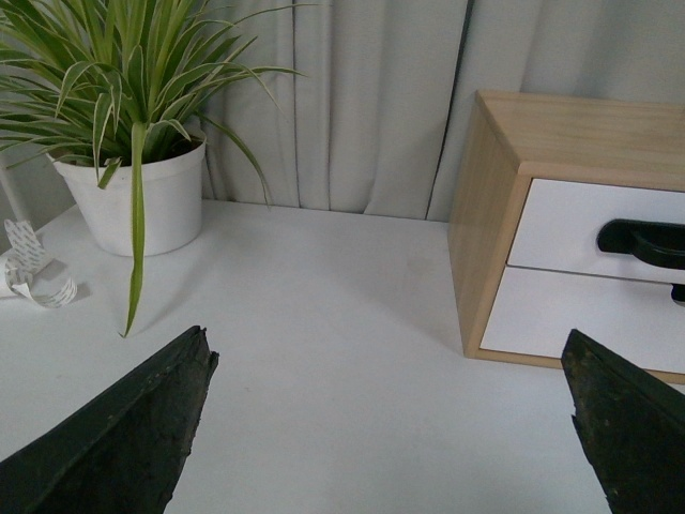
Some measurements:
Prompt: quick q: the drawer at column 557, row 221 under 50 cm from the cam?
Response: Yes.

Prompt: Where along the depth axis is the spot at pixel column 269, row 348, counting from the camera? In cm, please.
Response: 43.9 cm.

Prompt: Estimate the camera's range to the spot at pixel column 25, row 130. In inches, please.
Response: 18.1 in.

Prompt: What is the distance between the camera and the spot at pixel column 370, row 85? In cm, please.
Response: 56.0 cm.

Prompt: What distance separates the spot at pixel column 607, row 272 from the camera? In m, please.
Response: 0.357 m.

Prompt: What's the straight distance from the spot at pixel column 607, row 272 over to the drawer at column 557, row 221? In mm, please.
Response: 69 mm.

